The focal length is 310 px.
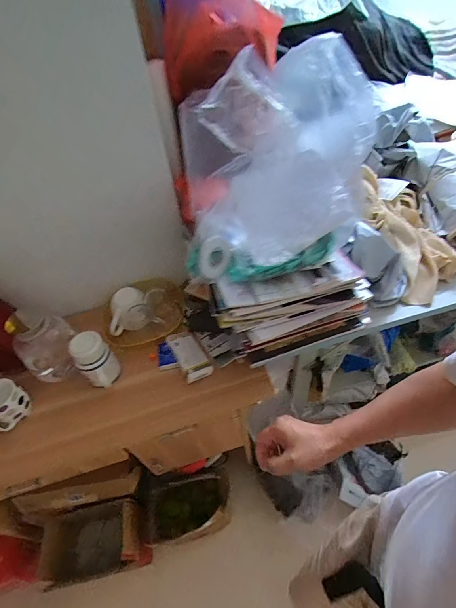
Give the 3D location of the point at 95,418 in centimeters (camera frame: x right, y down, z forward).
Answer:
(-33.2, 28.8, 77.2)

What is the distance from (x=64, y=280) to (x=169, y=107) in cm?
59.8

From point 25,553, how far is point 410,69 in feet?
10.887

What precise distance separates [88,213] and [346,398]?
1.208 m

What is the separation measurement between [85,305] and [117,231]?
0.904 feet

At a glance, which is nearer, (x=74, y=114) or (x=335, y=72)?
(x=335, y=72)

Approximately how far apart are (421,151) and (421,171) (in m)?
0.065

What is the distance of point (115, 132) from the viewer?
29.48 inches

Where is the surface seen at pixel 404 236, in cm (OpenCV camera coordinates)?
(50.7, -19.5, 88.0)

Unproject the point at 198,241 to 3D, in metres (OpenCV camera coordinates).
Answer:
(-0.062, -0.130, 0.634)

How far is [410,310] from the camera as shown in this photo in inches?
30.89

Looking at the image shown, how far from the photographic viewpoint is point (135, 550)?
100.3 centimetres

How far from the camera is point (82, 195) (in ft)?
2.864

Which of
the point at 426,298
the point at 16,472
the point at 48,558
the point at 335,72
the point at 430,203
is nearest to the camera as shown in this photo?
the point at 335,72

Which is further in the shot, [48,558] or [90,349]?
[48,558]

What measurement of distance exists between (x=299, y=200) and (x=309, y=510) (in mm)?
1021

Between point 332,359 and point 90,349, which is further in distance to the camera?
point 332,359

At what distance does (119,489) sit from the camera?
1003 mm

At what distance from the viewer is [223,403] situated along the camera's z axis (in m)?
0.807

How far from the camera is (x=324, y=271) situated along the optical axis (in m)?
0.630

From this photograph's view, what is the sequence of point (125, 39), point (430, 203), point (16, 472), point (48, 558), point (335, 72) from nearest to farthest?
point (335, 72) → point (125, 39) → point (16, 472) → point (430, 203) → point (48, 558)

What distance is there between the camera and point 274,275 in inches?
23.47

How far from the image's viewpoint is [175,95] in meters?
0.703
